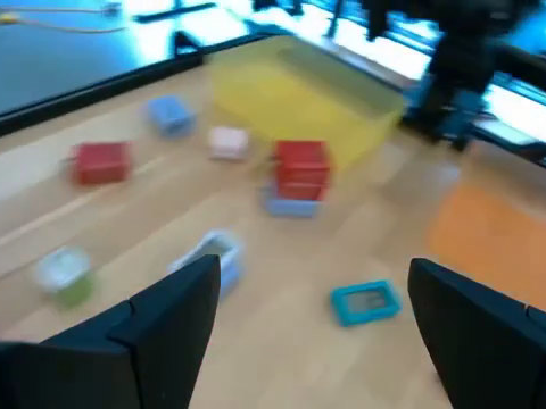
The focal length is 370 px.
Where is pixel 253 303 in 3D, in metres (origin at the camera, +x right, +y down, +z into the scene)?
(-0.019, 0.095, 0.352)

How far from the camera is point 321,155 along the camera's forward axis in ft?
1.310

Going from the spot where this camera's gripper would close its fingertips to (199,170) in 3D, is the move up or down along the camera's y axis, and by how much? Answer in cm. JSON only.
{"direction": "up", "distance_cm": 6.3}

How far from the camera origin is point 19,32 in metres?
2.272

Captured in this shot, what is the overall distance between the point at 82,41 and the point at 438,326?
2772 millimetres

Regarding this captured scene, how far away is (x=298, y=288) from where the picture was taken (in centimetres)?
37.3

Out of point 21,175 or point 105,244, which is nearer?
point 105,244

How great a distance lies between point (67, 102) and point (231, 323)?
380 millimetres

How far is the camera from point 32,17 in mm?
2430

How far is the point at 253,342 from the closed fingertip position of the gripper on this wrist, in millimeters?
241

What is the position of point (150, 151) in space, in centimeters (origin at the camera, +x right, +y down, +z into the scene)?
(-15.8, -6.8, 47.7)

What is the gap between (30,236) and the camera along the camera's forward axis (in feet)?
1.187

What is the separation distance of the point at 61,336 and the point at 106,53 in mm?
2600

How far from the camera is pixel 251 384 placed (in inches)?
11.86

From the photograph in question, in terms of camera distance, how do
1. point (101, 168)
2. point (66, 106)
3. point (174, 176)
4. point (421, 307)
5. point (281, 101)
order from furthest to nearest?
point (281, 101)
point (66, 106)
point (174, 176)
point (101, 168)
point (421, 307)

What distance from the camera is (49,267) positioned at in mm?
302

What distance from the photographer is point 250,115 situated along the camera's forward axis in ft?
1.792

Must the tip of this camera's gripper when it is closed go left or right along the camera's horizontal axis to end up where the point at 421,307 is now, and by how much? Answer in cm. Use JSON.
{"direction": "right", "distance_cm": 2.7}

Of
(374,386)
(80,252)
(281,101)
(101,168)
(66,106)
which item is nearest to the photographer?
(374,386)

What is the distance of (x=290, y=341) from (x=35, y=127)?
0.413 meters

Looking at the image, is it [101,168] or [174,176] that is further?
[174,176]

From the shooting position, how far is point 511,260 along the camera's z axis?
445 mm

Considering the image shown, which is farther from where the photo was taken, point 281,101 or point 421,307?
point 281,101

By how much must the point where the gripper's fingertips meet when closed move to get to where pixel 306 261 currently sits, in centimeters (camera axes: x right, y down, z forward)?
(2.5, 4.2, 28.8)

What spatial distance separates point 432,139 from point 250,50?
338 millimetres

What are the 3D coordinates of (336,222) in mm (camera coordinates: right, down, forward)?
(77, 21, 445)

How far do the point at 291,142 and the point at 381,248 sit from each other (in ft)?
0.530
